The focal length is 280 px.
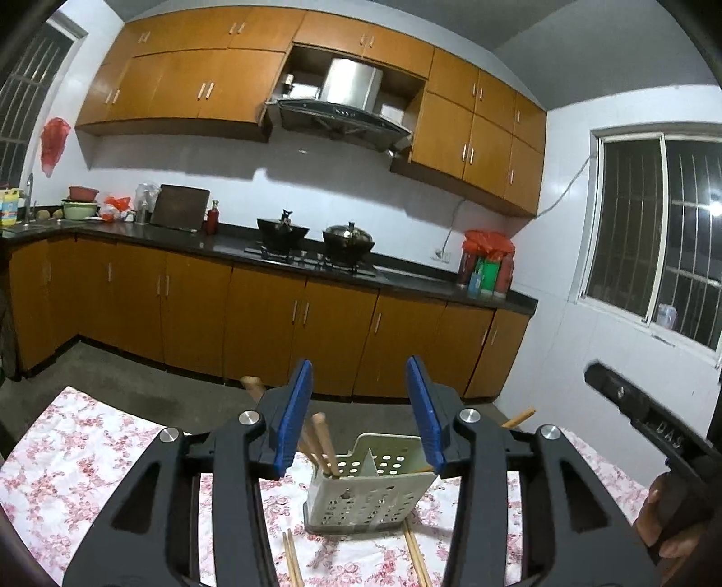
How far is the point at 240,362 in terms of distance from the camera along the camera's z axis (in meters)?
1.37

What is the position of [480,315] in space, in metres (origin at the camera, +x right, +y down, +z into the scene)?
(0.740, 0.139, 1.606)

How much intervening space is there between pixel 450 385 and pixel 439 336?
0.39 m

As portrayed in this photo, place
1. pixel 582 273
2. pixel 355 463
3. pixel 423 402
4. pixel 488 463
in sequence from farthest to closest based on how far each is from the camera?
pixel 582 273
pixel 355 463
pixel 423 402
pixel 488 463

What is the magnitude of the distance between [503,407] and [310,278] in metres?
1.67

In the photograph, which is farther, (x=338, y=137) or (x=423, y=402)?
(x=338, y=137)

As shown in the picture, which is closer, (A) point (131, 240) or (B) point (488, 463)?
(B) point (488, 463)

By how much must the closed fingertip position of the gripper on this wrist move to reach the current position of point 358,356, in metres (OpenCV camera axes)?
(-0.013, 0.314, 1.374)

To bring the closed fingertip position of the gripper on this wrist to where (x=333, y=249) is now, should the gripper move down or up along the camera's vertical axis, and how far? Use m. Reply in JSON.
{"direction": "up", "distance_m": 0.285}

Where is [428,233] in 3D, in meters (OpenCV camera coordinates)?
(0.507, -0.447, 2.004)

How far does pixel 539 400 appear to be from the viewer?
146.6cm

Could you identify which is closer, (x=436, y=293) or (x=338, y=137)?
(x=436, y=293)

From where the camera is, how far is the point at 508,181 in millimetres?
1653

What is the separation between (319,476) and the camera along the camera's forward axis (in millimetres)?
222

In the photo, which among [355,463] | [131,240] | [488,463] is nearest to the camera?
[488,463]

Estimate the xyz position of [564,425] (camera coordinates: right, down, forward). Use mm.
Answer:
(1239, 802, 1208)

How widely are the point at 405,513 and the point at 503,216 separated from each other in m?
2.37

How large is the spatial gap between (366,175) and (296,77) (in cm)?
92.2

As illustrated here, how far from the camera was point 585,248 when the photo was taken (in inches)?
53.31

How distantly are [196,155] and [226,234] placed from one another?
640 mm

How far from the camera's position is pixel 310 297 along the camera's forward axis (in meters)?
1.36

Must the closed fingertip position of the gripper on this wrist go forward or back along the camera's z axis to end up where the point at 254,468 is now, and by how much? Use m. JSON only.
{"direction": "back", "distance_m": 0.064}

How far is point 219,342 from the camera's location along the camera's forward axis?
51.92 inches

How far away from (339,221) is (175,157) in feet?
4.32

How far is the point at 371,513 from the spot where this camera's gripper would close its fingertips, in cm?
25.0

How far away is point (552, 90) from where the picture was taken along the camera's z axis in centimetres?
132.1

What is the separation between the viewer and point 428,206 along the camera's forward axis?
1956mm
